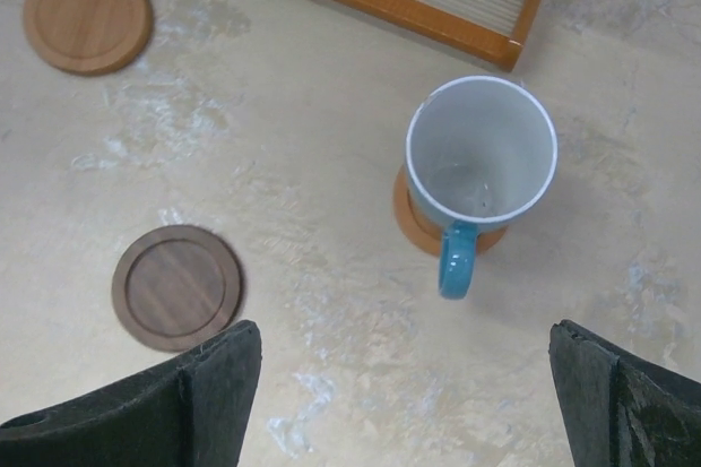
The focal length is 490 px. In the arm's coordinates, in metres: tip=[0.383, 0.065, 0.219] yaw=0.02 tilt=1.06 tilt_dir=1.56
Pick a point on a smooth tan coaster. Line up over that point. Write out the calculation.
Smooth tan coaster: pixel (86, 34)
Where the gripper would land: (395, 348)
Gap right in the picture ≈ -0.232 m
Gap up in the picture ≈ 0.231 m
Picture right, in the arm's axes = (cos(yaw), sin(yaw)) = (cos(0.02), sin(0.02)) = (1.000, 0.020)
Picture up, in the arm's axes = (-sin(yaw), cos(yaw)) = (-0.020, 1.000)
Move = gap right × picture right + gap up × picture up = -0.232 × (1.000, 0.020) + 0.231 × (-0.020, 1.000) = (-0.237, 0.226) m
Goal = tip + move = (0.383, 0.065) + (-0.237, 0.226) = (0.146, 0.291) m
Distance to move = √((-0.237)² + 0.226²) = 0.327 m
Already lined up (within 0.02 m)? 0.327 ≥ 0.02, so no
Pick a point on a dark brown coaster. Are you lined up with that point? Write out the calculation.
Dark brown coaster: pixel (176, 282)
Where the gripper would land: (395, 348)
Gap right in the picture ≈ -0.154 m
Gap up in the picture ≈ 0.046 m
Picture right, in the arm's axes = (cos(yaw), sin(yaw)) = (cos(0.02), sin(0.02)) = (1.000, 0.020)
Picture up, in the arm's axes = (-sin(yaw), cos(yaw)) = (-0.020, 1.000)
Move = gap right × picture right + gap up × picture up = -0.154 × (1.000, 0.020) + 0.046 × (-0.020, 1.000) = (-0.155, 0.043) m
Goal = tip + move = (0.383, 0.065) + (-0.155, 0.043) = (0.228, 0.108) m
Distance to move = √((-0.155)² + 0.043²) = 0.161 m
Lined up (within 0.02 m)? 0.161 ≥ 0.02, so no
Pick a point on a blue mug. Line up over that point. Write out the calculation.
Blue mug: pixel (483, 138)
Where the gripper would land: (395, 348)
Gap right in the picture ≈ 0.054 m
Gap up in the picture ≈ 0.128 m
Picture right, in the arm's axes = (cos(yaw), sin(yaw)) = (cos(0.02), sin(0.02)) = (1.000, 0.020)
Picture up, in the arm's axes = (-sin(yaw), cos(yaw)) = (-0.020, 1.000)
Move = gap right × picture right + gap up × picture up = 0.054 × (1.000, 0.020) + 0.128 × (-0.020, 1.000) = (0.051, 0.129) m
Goal = tip + move = (0.383, 0.065) + (0.051, 0.129) = (0.434, 0.194) m
Distance to move = √(0.051² + 0.129²) = 0.139 m
Already lined up (within 0.02 m)? 0.139 ≥ 0.02, so no
